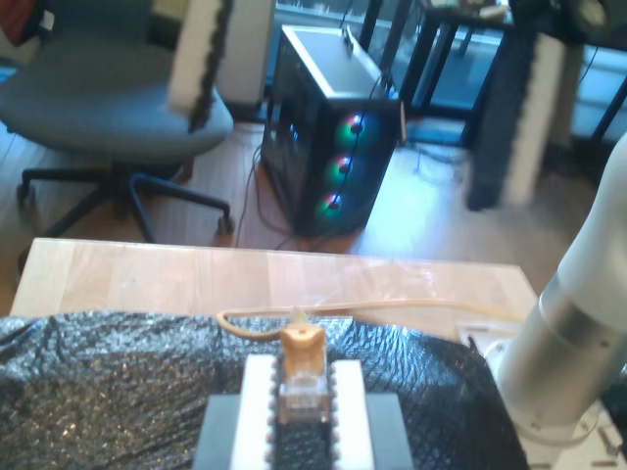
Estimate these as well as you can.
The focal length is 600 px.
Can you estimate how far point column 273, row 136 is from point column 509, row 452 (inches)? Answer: That's roughly 67.4 inches.
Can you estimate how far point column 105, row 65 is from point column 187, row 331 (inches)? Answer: That's roughly 45.8 inches.
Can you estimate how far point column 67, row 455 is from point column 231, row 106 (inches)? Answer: That's roughly 80.5 inches.
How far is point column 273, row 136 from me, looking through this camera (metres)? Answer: 2.088 metres, roughly.
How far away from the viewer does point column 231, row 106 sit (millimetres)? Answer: The depth is 2334 millimetres.
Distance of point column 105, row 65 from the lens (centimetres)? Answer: It's about 147.2 centimetres away.
